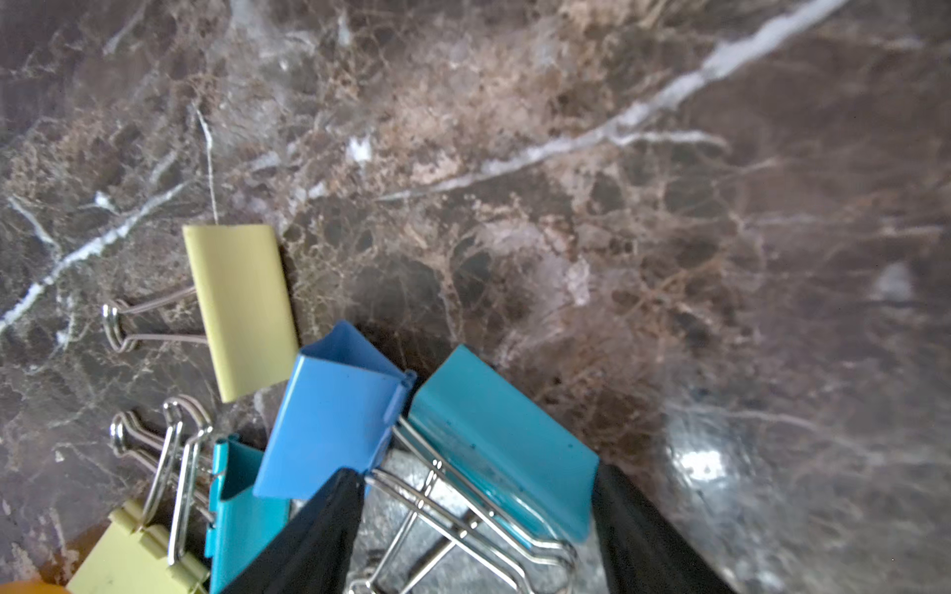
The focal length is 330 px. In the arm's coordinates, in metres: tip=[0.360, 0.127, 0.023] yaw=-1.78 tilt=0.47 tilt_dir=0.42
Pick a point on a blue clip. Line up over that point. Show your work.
Blue clip: at (334, 421)
Going straight down, the gripper lands at: (474, 487)
Offset right in the picture ~ -0.039 m
Offset up in the picture ~ 0.017 m
Picture right, in the arm's axes = (cos(yaw), sin(yaw)) = (cos(-1.78), sin(-1.78)) = (-0.208, -0.978)
Picture up, in the arm's axes = (-sin(yaw), cos(yaw)) = (0.978, -0.208)
Move = offset right * picture right + offset up * picture up = -0.039 * (-0.208, -0.978) + 0.017 * (0.978, -0.208) = (0.025, 0.035) m
Goal = tip + move = (0.360, 0.127) + (0.025, 0.035) = (0.385, 0.162) m
Length of the move = sqrt(0.025**2 + 0.035**2) = 0.043 m
Lined up already (within 0.02 m)? 0.043 >= 0.02, so no
